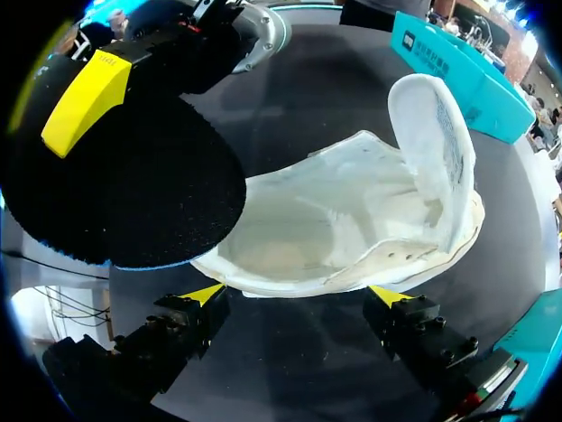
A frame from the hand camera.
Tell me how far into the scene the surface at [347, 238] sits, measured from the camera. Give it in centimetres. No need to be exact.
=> 17 cm
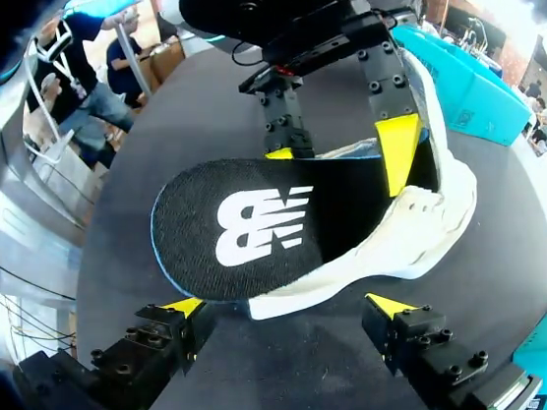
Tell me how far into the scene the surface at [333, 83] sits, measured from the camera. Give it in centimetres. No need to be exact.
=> 36 cm
